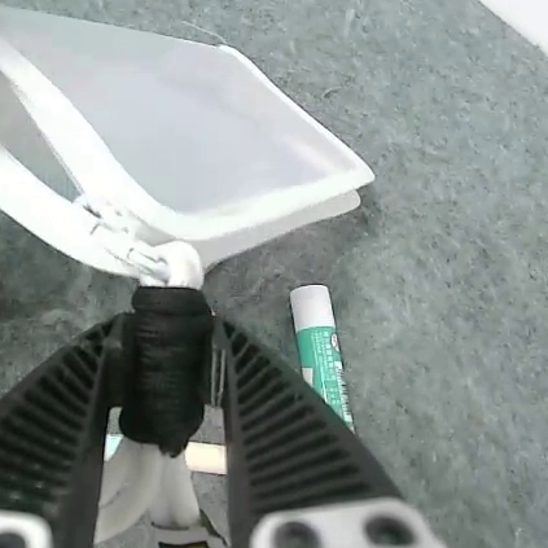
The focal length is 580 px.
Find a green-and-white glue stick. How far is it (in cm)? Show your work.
Position in the image: (325, 355)
Opposite edges: (301, 363), (340, 356)
Span in pixels = √((340 − 301)² + (363 − 356)²) = 40 px
True span ≈ 1.9 cm
Depth = focal length × true span ÷ span in pixels = 580 × 1.9 ÷ 40 = 27.6 cm
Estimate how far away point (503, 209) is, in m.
0.356
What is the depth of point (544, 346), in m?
0.321
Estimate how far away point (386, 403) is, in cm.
29.3
